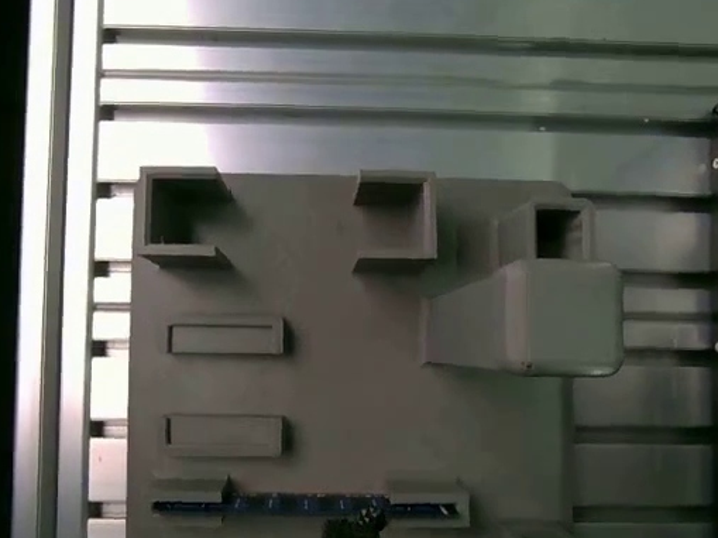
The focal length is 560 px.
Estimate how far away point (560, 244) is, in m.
0.256
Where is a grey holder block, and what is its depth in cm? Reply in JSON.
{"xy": [540, 317], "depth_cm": 13.5}
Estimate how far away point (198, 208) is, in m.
0.273
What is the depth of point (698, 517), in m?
0.281
